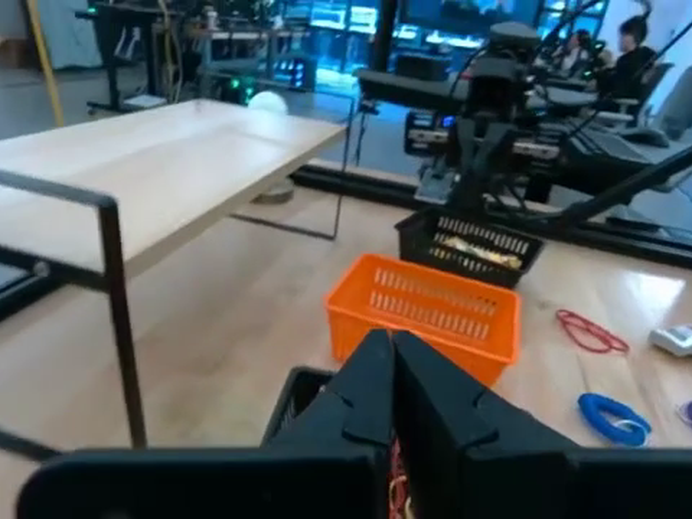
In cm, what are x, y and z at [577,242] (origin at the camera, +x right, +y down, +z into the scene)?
(35.7, -2.6, 72.0)

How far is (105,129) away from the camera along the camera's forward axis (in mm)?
418

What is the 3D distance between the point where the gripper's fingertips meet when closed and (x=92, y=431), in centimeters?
28.5

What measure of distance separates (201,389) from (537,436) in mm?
334

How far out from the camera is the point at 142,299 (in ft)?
1.48

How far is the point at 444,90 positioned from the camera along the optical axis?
1134mm

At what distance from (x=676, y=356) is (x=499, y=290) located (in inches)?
8.45

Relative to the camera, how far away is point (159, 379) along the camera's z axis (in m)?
0.36

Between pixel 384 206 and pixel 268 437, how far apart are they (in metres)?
0.56

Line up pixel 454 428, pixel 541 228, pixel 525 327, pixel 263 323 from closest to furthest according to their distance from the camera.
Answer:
pixel 454 428
pixel 263 323
pixel 525 327
pixel 541 228

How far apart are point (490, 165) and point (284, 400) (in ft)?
1.20

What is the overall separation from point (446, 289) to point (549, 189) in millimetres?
642

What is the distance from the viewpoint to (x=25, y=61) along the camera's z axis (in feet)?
14.98

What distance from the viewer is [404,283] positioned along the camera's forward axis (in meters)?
0.46

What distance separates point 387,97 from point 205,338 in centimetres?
97.1

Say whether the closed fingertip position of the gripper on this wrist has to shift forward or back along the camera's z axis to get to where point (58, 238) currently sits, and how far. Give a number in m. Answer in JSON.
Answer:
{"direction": "forward", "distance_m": 0.118}

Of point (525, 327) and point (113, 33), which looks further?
point (113, 33)

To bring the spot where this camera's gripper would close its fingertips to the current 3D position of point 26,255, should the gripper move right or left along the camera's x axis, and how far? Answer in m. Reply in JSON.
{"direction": "left", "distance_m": 0.157}

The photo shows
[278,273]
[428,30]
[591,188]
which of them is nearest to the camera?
[278,273]

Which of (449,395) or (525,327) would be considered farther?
(525,327)

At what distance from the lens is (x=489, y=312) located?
438 mm

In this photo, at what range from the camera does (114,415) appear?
32.2 centimetres

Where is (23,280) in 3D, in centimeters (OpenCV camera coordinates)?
(-29.7, 1.9, 42.4)

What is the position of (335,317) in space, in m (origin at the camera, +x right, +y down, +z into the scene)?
(-0.009, 0.047, 0.373)

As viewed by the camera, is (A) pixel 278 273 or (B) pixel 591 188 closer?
(A) pixel 278 273

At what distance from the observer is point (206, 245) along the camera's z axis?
564 mm

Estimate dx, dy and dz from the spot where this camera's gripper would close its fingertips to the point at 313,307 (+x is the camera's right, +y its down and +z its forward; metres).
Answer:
(-0.043, 0.029, 0.366)
